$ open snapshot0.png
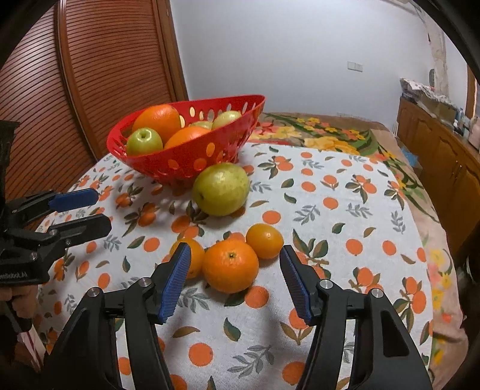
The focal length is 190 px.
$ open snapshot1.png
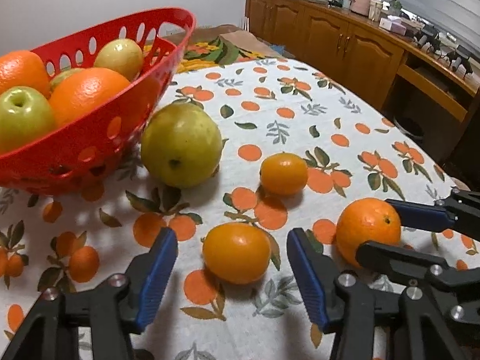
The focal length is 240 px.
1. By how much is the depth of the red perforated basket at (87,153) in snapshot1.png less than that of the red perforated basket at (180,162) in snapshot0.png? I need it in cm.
6.8 cm
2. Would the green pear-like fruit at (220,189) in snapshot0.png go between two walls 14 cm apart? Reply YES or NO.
YES
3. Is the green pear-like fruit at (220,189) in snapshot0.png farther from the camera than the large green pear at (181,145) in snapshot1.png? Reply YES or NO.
YES
